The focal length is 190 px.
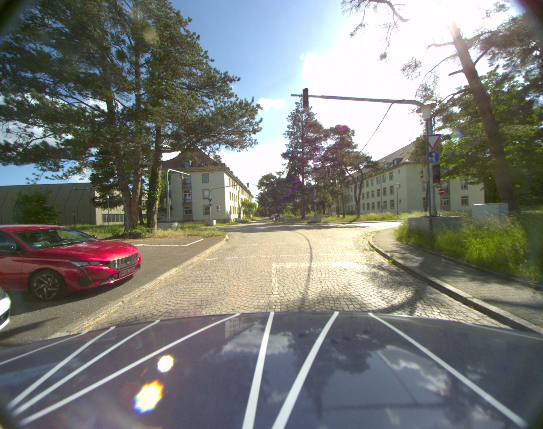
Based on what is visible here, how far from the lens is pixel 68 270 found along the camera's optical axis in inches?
144

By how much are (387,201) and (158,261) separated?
54.7 meters

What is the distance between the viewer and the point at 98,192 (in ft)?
121

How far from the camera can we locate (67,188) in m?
42.0

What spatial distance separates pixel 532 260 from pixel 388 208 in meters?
51.7

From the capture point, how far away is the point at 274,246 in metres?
9.99

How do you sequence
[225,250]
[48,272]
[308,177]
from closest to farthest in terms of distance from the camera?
[48,272] → [225,250] → [308,177]

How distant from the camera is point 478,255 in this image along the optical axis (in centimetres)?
498

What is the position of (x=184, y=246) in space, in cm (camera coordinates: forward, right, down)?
(1077, -497, 168)

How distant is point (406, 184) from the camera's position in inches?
1659

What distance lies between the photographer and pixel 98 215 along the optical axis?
42.2 metres

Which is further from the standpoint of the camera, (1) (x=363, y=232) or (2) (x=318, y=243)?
(1) (x=363, y=232)

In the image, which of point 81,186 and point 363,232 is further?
point 81,186

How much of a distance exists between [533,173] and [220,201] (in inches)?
1666

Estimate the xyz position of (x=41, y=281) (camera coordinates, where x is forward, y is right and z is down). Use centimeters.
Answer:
(361, -437, 123)

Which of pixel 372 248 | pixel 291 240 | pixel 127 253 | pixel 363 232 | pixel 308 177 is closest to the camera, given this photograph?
pixel 127 253

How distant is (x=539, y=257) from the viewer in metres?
3.78

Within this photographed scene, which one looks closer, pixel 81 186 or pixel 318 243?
pixel 318 243

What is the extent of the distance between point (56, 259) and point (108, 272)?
0.91m

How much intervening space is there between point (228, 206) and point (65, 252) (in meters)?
40.1

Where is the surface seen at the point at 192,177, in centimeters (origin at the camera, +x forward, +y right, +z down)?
(4180, -1749, -866)

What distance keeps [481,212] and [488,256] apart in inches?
222

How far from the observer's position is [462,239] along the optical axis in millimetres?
5906
